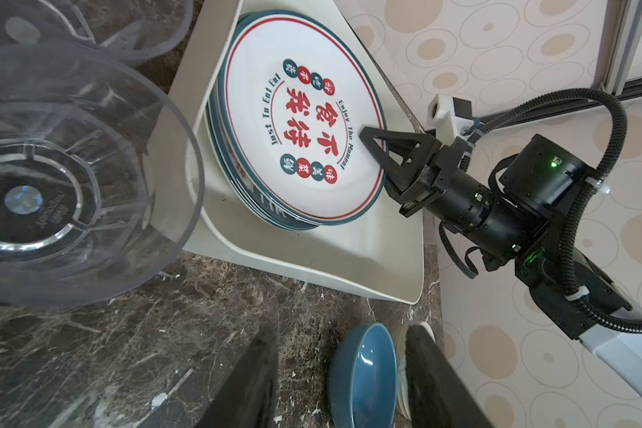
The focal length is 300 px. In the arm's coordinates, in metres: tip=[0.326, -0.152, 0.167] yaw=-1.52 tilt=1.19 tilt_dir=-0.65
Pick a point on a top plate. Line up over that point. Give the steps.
Top plate: pixel (298, 98)
Where the gripper would land: (102, 317)
Error right in the image ≈ 0.113 m
Error up in the image ≈ 0.180 m
Image right, in the arm's axes = (cos(yaw), sin(yaw)) = (cos(-1.52), sin(-1.52)) = (0.051, -0.999)
Image up, in the arm's axes = (-sin(yaw), cos(yaw)) = (0.999, 0.051)
Move = error right * image right + error up * image up = 0.113 * (0.051, -0.999) + 0.180 * (0.999, 0.051) = (0.186, -0.104) m
Goal = tip + move = (0.326, -0.152) + (0.186, -0.104) = (0.512, -0.256) m
Distance to move = sqrt(0.186^2 + (-0.104)^2) = 0.213 m
Lined up already (within 0.02 m)? 0.213 >= 0.02, so no
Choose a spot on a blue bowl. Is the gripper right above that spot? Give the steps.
Blue bowl: pixel (372, 414)
Where the gripper would land: (102, 317)
Error right in the image ≈ 0.282 m
Error up in the image ≈ -0.120 m
Image right, in the arm's axes = (cos(yaw), sin(yaw)) = (cos(-1.52), sin(-1.52)) = (0.051, -0.999)
Image up, in the arm's axes = (-sin(yaw), cos(yaw)) = (0.999, 0.051)
Move = error right * image right + error up * image up = 0.282 * (0.051, -0.999) + (-0.120) * (0.999, 0.051) = (-0.105, -0.288) m
Goal = tip + move = (0.326, -0.152) + (-0.105, -0.288) = (0.221, -0.440) m
Distance to move = sqrt((-0.105)^2 + (-0.288)^2) = 0.307 m
Lined up (within 0.02 m)? 0.307 >= 0.02, so no
